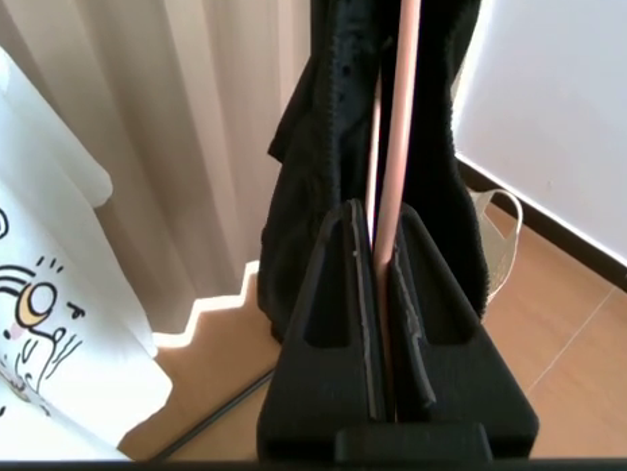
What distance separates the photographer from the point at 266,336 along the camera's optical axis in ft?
4.24

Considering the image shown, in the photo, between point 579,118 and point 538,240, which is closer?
point 579,118

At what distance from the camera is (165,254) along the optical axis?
1131mm

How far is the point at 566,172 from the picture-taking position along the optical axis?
4.129ft

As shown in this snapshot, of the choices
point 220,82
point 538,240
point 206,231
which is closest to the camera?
point 220,82

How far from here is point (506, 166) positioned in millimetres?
1418

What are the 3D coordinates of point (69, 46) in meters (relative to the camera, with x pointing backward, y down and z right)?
(-0.706, -0.299, -0.384)

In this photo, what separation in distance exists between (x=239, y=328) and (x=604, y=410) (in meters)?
1.04

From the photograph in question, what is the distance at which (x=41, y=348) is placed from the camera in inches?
21.83

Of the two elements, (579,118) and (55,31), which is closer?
(55,31)

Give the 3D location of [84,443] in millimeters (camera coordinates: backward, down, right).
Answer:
(-603, 281, -309)

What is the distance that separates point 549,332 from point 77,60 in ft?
4.48

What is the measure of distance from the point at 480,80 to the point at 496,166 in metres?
0.29

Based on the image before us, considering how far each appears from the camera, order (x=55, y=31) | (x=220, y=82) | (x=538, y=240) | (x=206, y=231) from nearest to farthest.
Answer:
(x=55, y=31) → (x=220, y=82) → (x=206, y=231) → (x=538, y=240)

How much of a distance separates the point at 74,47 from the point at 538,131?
119.7cm

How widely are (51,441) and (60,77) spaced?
54.6cm

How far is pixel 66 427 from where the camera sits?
56.2 centimetres

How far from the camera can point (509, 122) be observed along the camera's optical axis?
4.381 feet

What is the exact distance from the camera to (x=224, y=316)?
4.441 ft

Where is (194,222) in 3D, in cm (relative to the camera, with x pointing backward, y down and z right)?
(-113.2, -3.4, -30.0)

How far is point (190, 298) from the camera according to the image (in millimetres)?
1306

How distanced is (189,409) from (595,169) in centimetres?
129.5

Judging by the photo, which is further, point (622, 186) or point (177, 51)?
point (622, 186)
